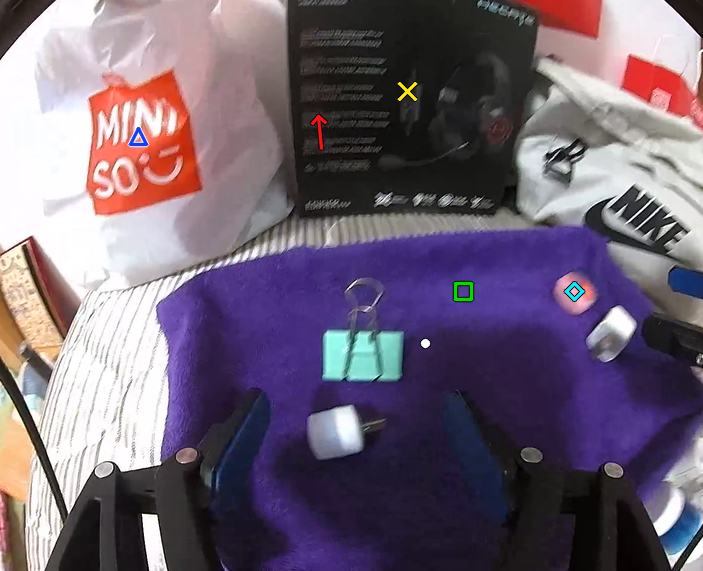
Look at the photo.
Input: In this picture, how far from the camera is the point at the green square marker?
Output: 8.3in
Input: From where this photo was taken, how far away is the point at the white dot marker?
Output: 7.1in
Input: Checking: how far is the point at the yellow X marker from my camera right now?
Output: 8.2in
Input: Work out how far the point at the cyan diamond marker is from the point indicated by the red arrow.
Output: 9.5in
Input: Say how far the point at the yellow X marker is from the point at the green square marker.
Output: 6.5in
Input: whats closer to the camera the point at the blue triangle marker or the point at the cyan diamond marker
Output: the point at the blue triangle marker
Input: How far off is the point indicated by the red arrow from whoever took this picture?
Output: 8.6in
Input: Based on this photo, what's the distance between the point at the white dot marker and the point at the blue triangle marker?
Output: 8.4in
